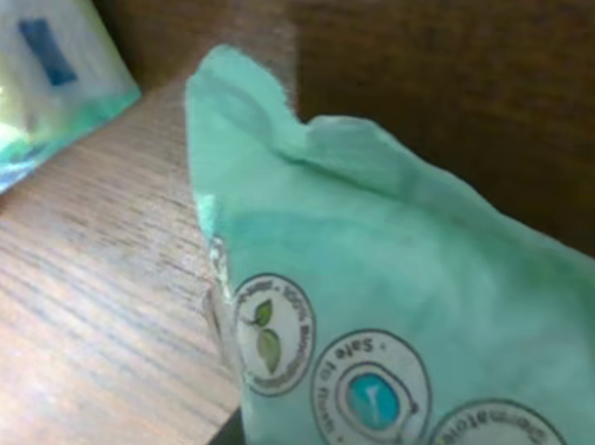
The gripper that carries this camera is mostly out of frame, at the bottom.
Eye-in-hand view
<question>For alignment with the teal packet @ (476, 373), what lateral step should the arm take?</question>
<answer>Right 0.014 meters</answer>
